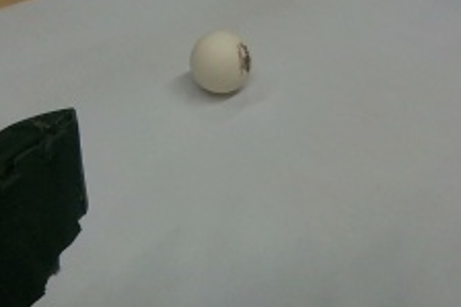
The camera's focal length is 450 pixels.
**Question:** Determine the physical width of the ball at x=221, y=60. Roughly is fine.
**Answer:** 4 centimeters

